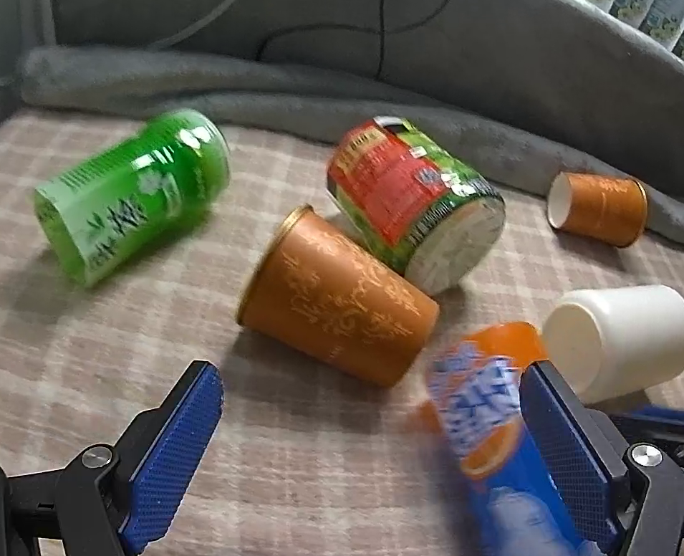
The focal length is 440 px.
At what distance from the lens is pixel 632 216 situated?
34.3 centimetres

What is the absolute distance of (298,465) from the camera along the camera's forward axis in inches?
7.61

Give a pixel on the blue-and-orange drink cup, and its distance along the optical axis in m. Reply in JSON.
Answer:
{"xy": [506, 452], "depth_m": 0.160}

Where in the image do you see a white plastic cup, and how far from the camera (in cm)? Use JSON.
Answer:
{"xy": [621, 341], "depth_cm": 20.9}

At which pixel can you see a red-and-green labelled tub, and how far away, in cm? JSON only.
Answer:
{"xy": [417, 208], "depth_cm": 23.4}

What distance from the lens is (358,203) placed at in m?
0.269

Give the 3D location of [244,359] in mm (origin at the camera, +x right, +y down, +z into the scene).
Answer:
(-51, 43, 225)

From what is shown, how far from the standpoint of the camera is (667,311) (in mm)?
226

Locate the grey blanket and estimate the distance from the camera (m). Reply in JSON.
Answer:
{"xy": [450, 116], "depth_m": 0.378}

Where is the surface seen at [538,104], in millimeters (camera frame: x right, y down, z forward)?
(199, -175, 391)

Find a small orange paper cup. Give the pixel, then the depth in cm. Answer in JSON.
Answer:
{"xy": [599, 208], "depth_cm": 34.6}

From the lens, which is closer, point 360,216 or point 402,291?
point 402,291

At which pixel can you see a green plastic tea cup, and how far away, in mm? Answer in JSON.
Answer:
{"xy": [134, 198], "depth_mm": 215}

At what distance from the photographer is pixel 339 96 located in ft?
1.214

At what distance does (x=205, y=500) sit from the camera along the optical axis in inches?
6.72

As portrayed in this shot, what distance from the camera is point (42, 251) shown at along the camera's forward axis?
231mm

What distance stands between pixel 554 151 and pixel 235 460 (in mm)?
393

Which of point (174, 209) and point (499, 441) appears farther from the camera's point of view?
point (174, 209)

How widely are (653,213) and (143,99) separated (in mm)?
545

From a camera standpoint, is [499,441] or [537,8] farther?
[537,8]

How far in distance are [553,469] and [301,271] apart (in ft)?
0.449

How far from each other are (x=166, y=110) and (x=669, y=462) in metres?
0.396

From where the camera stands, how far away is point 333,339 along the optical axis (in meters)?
0.202
